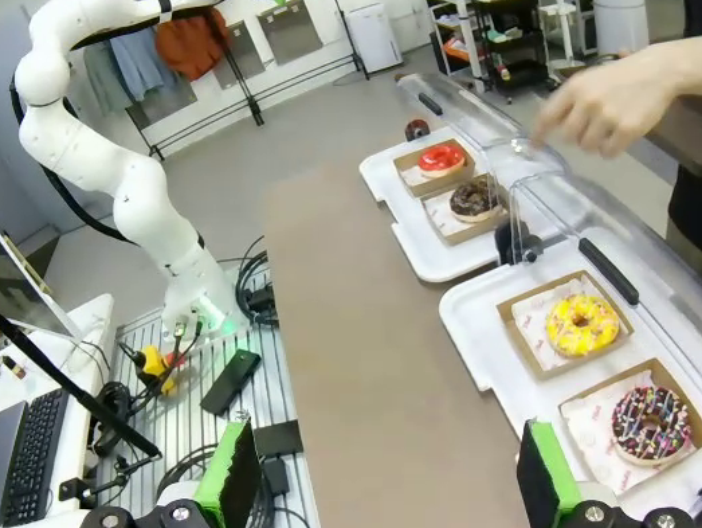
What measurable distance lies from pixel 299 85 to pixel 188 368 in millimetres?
3788

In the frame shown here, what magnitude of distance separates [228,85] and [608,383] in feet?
14.105

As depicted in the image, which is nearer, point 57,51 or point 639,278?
point 639,278

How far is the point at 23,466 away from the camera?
0.850 m

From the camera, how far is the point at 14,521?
0.732m

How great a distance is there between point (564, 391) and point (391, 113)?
3079 mm

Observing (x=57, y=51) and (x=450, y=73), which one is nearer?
(x=57, y=51)

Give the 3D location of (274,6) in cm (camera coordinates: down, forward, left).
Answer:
(-228.0, 386.8, 68.5)

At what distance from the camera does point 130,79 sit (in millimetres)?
3688

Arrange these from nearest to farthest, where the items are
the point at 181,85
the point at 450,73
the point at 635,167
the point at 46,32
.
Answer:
the point at 46,32 < the point at 635,167 < the point at 450,73 < the point at 181,85

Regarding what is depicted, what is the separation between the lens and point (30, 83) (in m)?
0.688

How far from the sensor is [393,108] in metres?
3.411

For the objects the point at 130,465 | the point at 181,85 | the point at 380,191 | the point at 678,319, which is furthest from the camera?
the point at 181,85

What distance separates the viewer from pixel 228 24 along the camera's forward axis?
3.868m

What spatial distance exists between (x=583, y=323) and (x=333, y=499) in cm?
39.3

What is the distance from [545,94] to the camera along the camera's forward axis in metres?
3.006

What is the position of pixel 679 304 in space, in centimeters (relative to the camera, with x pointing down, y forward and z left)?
(3.5, 39.8, -32.0)

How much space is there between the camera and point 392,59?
13.423 ft

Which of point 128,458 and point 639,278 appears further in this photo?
point 128,458

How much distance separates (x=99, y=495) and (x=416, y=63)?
404.6 centimetres

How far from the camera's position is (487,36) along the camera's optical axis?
2.956 metres

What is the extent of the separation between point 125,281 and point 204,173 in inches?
45.32

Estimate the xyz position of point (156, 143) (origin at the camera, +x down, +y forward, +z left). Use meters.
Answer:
(-1.150, 4.248, 1.825)
